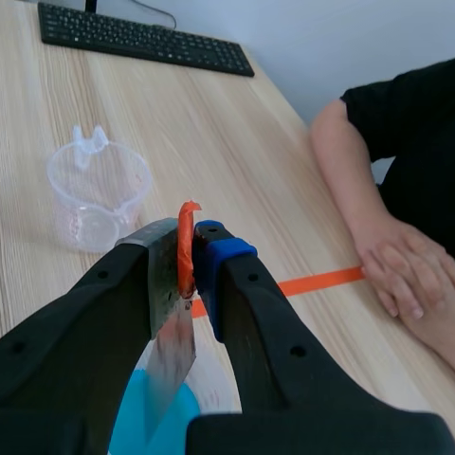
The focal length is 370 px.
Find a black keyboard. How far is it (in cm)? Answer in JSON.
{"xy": [65, 27], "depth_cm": 64.1}
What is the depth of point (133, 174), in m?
0.39
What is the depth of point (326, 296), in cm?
46.2
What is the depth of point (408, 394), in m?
0.41
